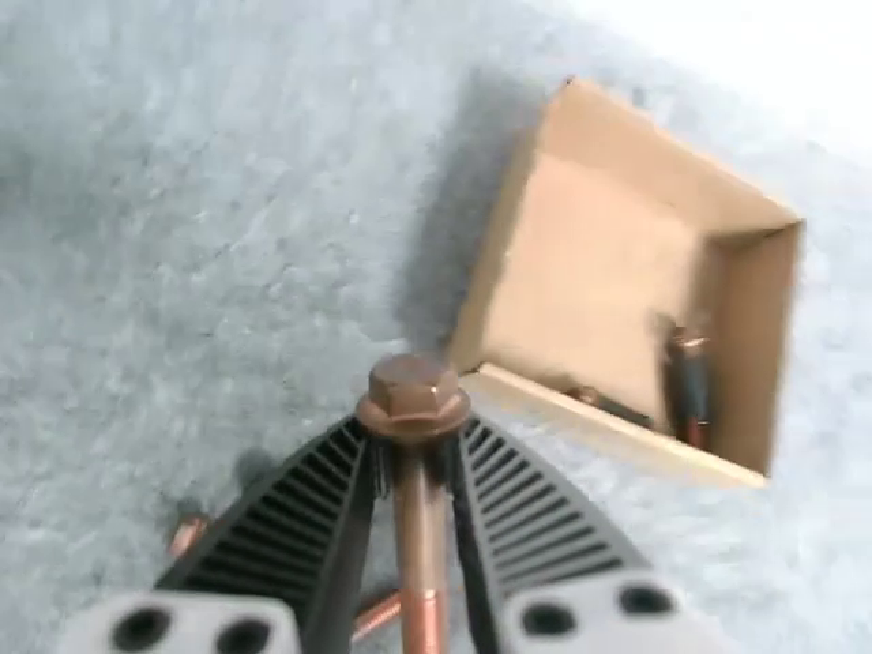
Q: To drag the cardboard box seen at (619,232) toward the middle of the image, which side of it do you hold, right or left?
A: Left
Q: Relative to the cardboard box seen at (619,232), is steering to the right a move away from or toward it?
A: Toward
